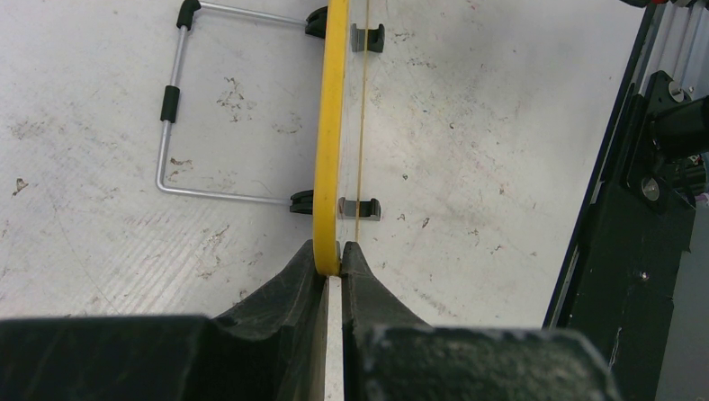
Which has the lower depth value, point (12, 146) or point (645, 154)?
point (12, 146)
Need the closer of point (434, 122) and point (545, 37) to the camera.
point (434, 122)
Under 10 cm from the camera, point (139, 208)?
no
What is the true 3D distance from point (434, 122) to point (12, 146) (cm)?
roughly 32.8 cm
